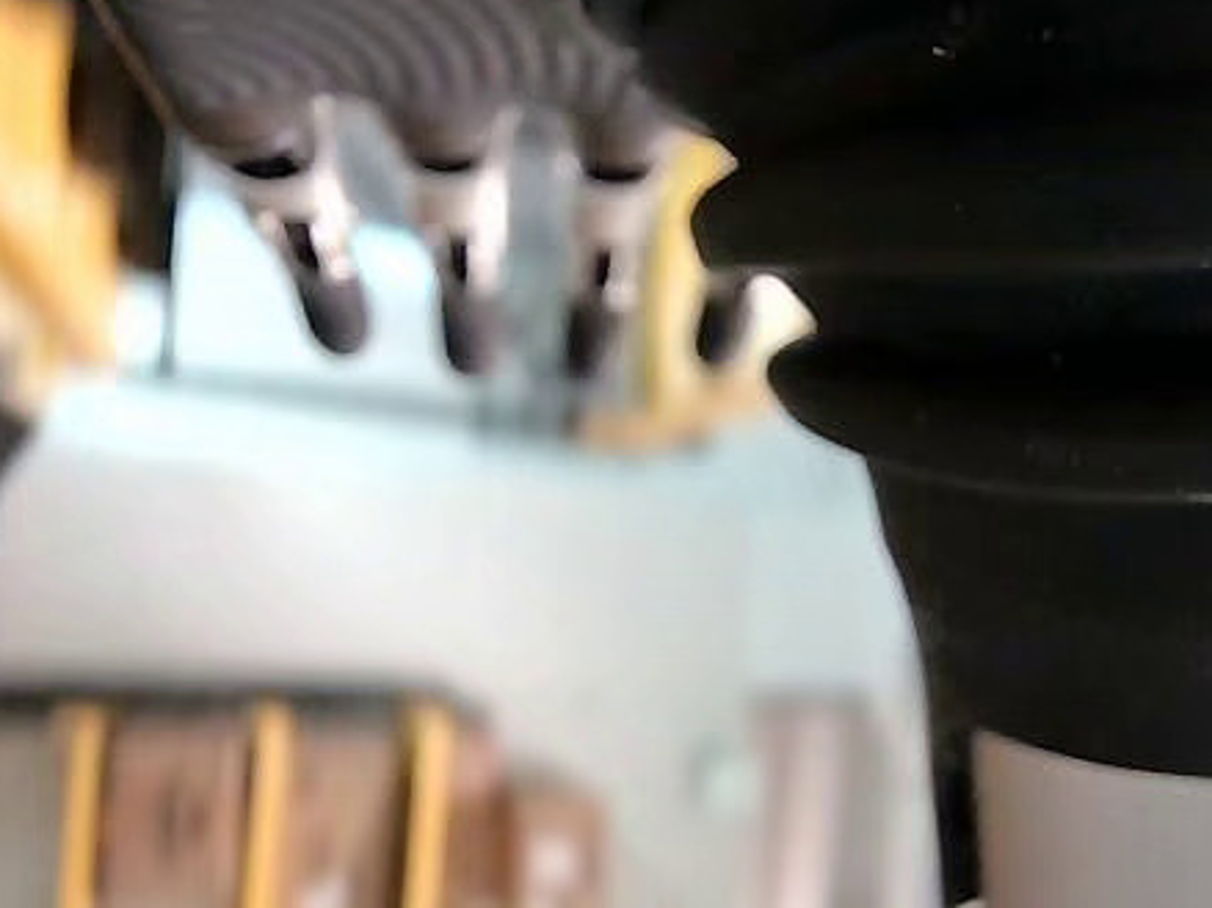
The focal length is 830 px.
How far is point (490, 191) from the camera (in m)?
0.12
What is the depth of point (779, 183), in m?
0.06
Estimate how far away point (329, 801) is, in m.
1.30
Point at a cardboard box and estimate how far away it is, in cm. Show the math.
Pixel: (178, 771)
Opposite edges: (175, 718), (175, 901)
Apparent size = 901 - 718 = 183 px
Physical size: about 25.9 cm
Distance = focal length * physical size / apparent size = 830 * 25.9 / 183 = 117.5 cm
